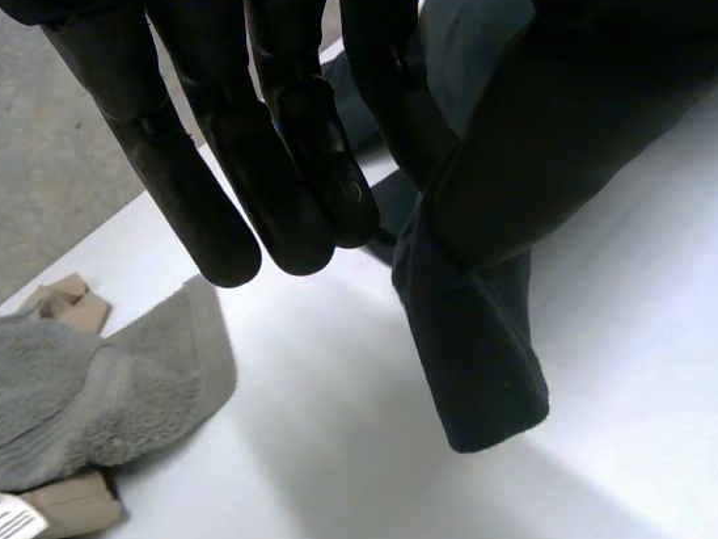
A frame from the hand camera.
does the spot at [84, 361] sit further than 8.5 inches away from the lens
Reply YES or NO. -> YES.
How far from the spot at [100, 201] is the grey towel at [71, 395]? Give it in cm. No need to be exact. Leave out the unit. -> 39
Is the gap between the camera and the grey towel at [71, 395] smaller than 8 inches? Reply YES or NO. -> NO.
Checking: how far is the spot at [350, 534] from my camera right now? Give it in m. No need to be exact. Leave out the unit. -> 0.19
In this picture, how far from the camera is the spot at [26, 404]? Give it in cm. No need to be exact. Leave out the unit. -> 27
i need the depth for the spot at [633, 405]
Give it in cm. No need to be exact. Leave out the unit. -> 18
